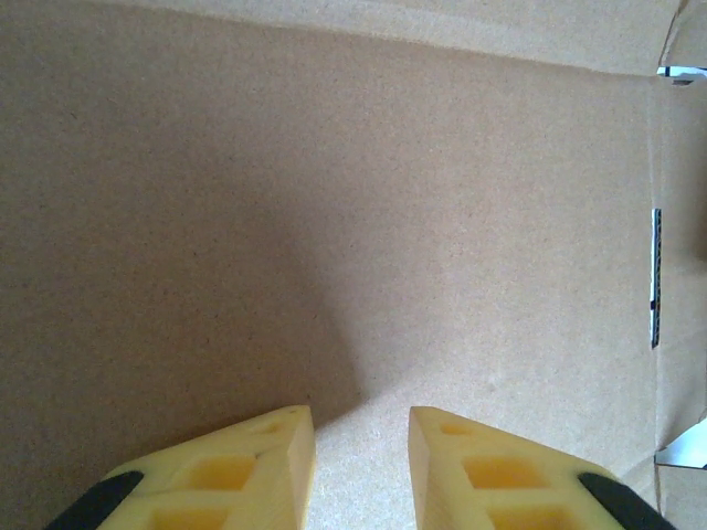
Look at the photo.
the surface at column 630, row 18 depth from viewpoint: 15.6cm.
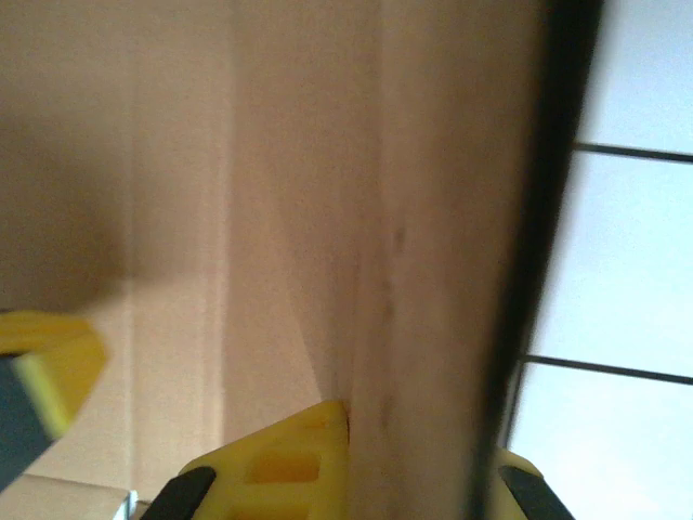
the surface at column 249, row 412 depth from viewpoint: 22.5cm.
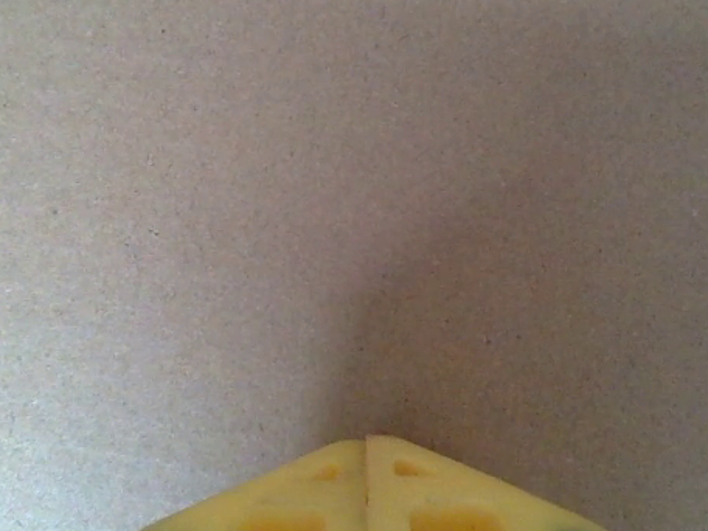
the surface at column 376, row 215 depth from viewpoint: 9.6cm.
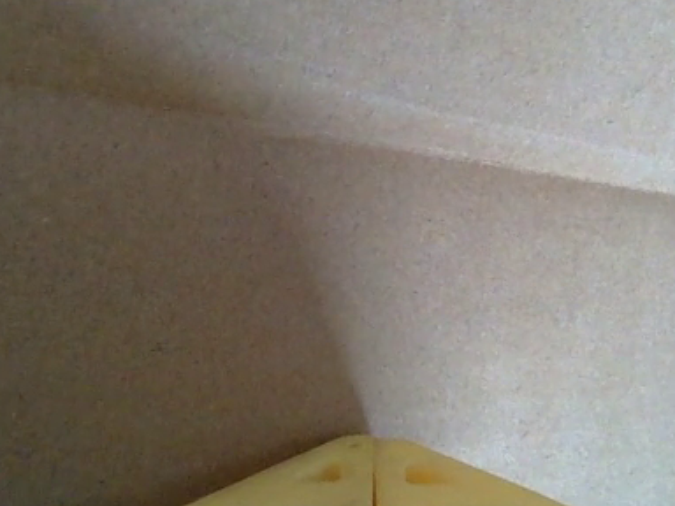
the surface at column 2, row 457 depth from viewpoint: 7.3cm.
